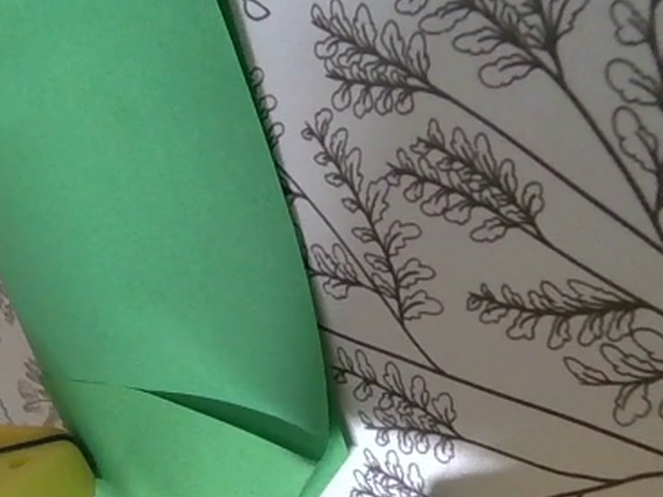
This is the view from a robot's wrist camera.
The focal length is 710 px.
- Which is at a greater distance from the camera, the surface at (368, 44) or the surface at (103, 308)?
- The surface at (103, 308), I'd say.
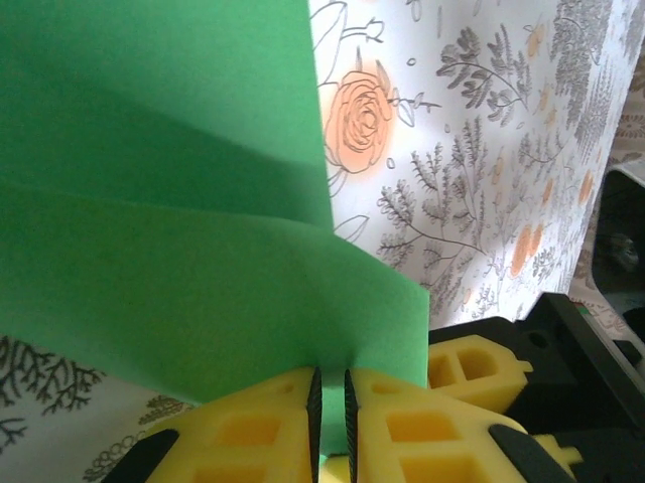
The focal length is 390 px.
- Which is at a greater distance from the camera, the surface at (26, 465) or the surface at (564, 418)?
- The surface at (564, 418), I'd say.
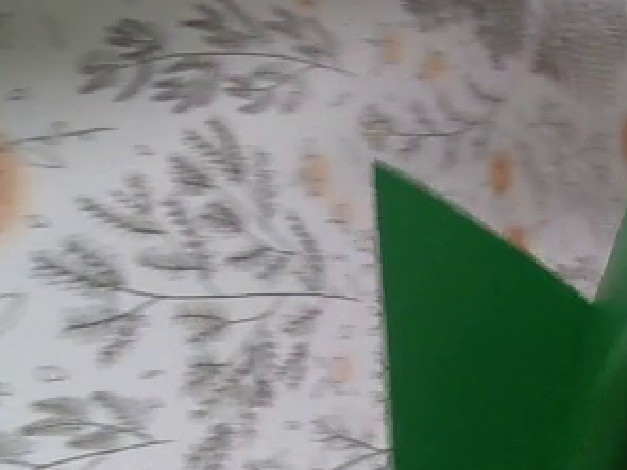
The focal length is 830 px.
- Which is at a greater distance from the camera, the surface at (283, 60) or the surface at (1, 107)?
- The surface at (283, 60), I'd say.
